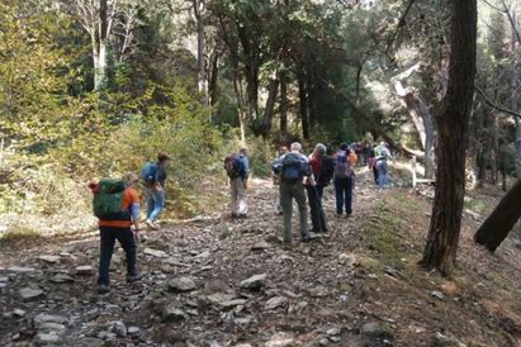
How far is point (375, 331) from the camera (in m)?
5.297
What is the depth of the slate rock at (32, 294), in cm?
607.4
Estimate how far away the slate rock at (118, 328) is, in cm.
530.9
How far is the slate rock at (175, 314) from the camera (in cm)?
560.2
